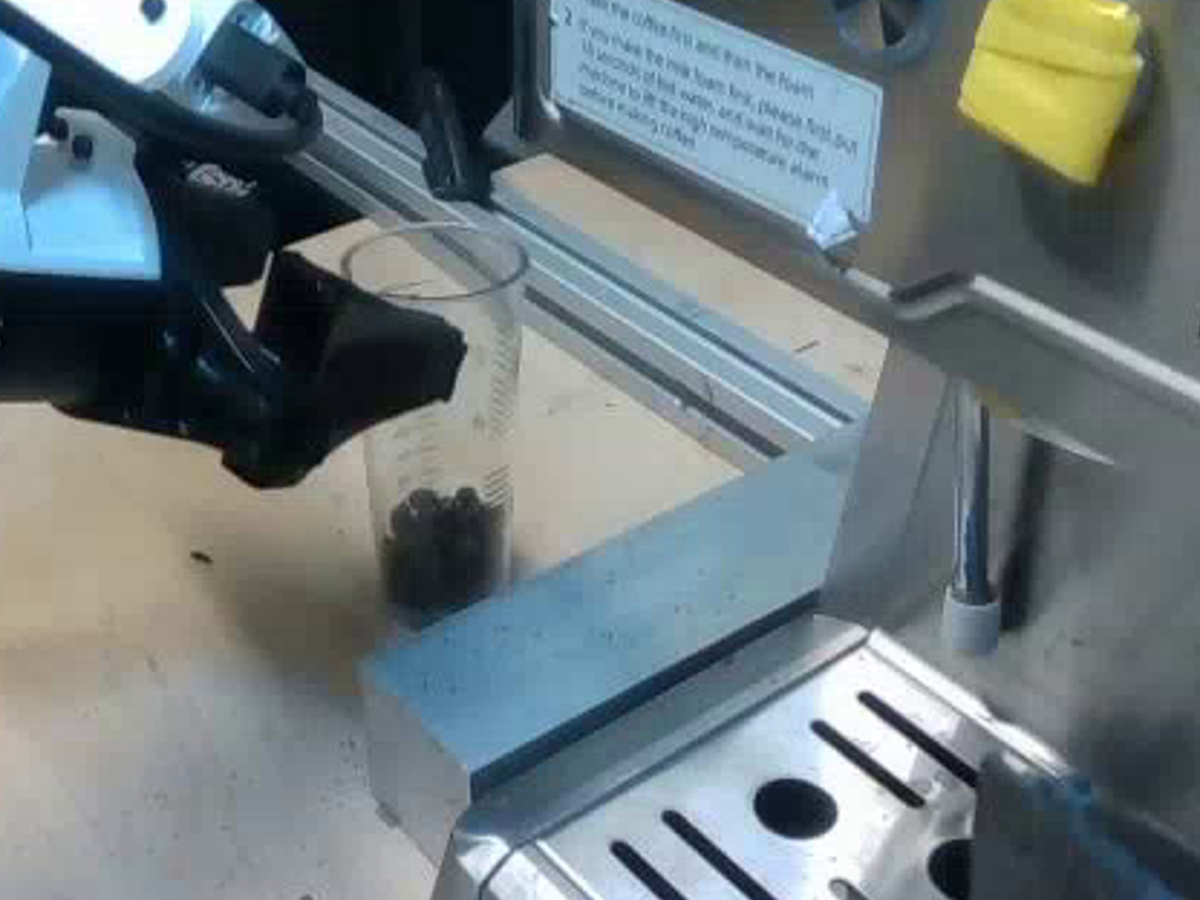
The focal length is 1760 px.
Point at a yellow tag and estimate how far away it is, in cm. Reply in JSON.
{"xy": [1054, 53], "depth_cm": 20.2}
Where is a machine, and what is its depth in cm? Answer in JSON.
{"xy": [840, 108], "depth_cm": 24.0}
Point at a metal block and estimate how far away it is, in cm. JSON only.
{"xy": [604, 641], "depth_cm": 45.9}
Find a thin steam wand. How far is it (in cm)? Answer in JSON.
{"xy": [970, 497], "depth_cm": 39.4}
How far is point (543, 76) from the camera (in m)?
0.29
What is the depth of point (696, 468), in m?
0.60
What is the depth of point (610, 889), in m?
0.39
